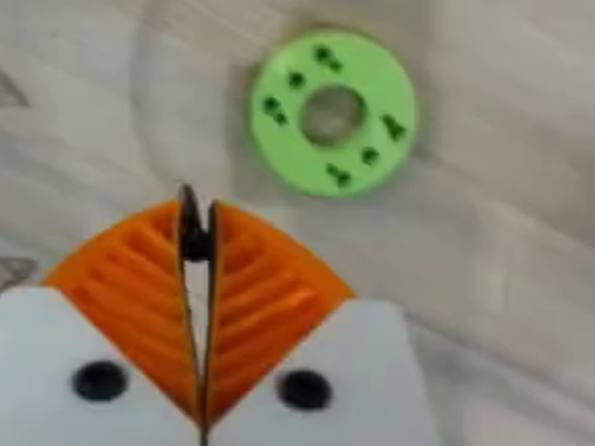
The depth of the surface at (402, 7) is 0.406m.
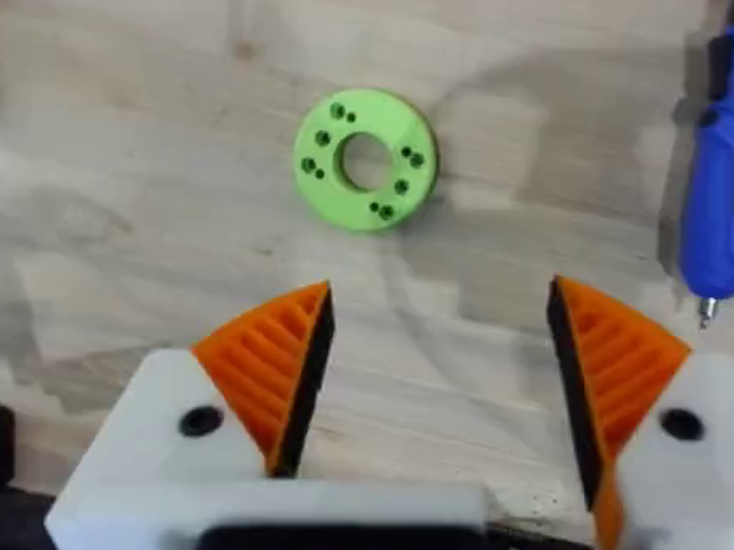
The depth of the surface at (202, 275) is 0.429m.
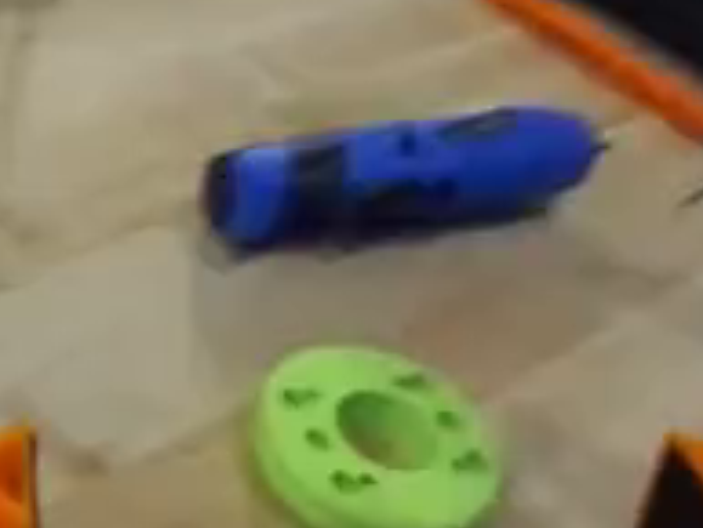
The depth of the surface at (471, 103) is 0.732m.
